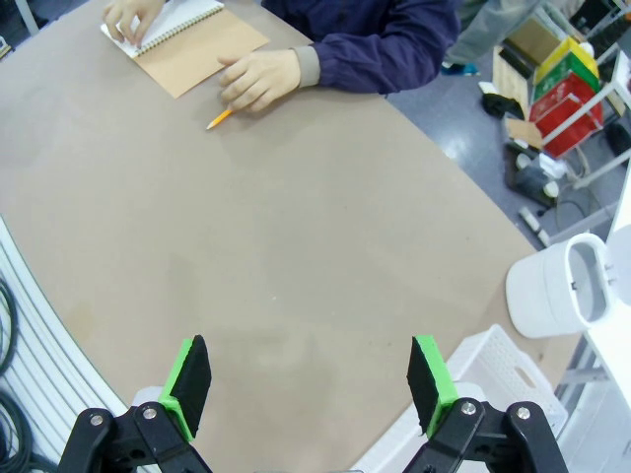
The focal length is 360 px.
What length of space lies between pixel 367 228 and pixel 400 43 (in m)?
0.32

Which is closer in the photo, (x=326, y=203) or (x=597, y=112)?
(x=326, y=203)

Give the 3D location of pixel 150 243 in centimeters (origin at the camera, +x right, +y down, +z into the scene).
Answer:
(-21.4, -0.2, 42.9)

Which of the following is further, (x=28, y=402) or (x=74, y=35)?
(x=74, y=35)

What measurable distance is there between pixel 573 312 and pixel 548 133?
1.84 metres

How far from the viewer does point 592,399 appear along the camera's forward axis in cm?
126.7

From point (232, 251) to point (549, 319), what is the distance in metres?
0.44

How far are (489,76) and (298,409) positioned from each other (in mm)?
2283

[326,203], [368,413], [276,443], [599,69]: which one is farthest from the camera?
[599,69]

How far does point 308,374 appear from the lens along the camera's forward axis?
421mm

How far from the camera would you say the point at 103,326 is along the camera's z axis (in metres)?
0.39

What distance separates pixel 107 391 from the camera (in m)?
0.47

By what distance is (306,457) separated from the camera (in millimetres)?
389

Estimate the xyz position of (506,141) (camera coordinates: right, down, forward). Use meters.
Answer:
(1.041, -0.573, 1.727)

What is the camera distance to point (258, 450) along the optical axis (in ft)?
1.25

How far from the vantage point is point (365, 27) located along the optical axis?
575 mm

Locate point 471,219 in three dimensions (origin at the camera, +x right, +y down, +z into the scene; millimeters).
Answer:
(246, -42, 533)

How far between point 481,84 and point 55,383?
230.9 cm

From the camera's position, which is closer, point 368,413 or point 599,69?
point 368,413

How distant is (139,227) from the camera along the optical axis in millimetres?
433

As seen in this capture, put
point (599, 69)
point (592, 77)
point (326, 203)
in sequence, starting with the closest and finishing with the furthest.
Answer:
point (326, 203) → point (592, 77) → point (599, 69)

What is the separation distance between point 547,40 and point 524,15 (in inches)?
28.29

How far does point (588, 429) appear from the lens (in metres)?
1.17
